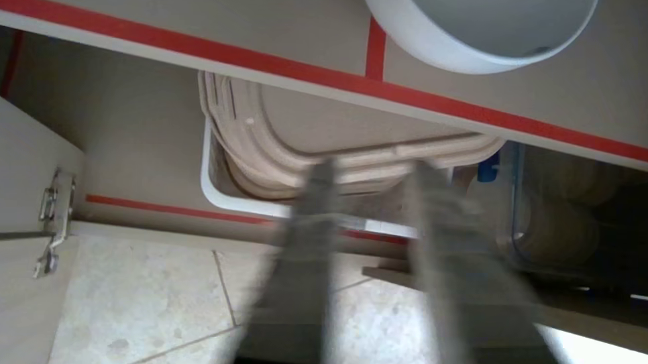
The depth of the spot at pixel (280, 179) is 31.2 centimetres.
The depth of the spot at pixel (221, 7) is 20.2 centimetres.
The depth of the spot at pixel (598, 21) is 26.9 centimetres.
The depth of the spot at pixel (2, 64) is 53.5 centimetres.
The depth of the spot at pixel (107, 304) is 60.9 centimetres.
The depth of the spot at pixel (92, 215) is 55.4 centimetres.
